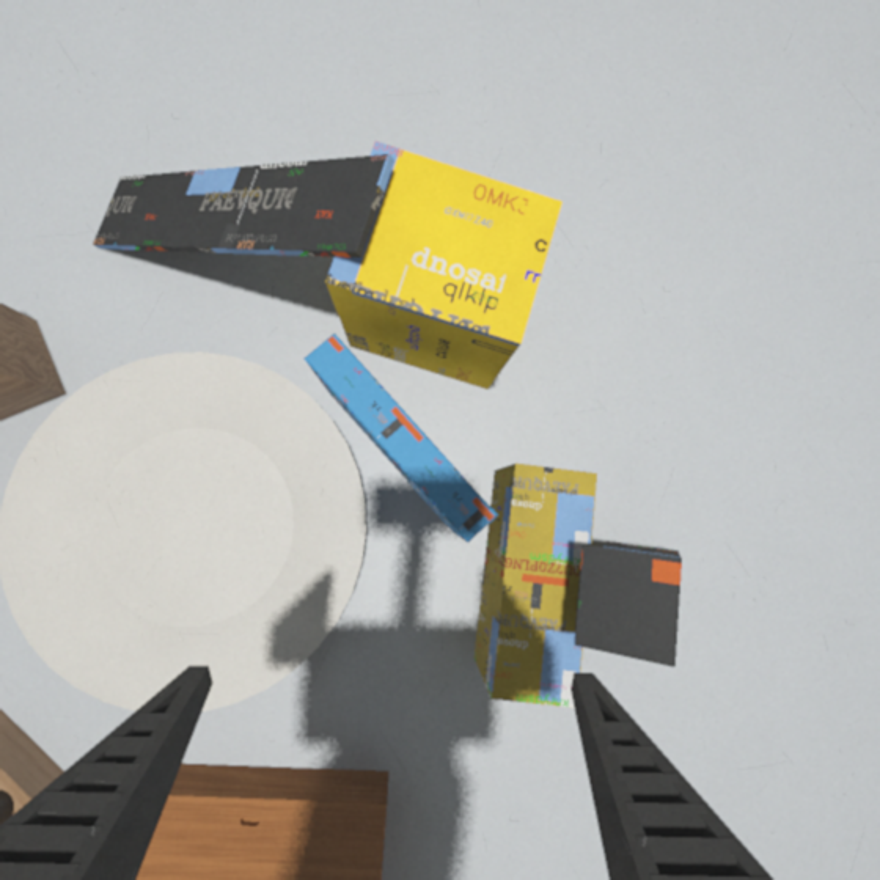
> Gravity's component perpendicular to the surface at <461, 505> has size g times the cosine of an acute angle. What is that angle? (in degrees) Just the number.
0
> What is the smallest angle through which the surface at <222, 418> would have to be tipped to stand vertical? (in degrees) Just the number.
68
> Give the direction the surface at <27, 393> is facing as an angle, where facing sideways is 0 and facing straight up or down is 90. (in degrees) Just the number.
0
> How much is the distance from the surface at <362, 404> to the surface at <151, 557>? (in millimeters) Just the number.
166
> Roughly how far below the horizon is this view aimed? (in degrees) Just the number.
83
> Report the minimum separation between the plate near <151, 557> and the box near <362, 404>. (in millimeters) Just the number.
9
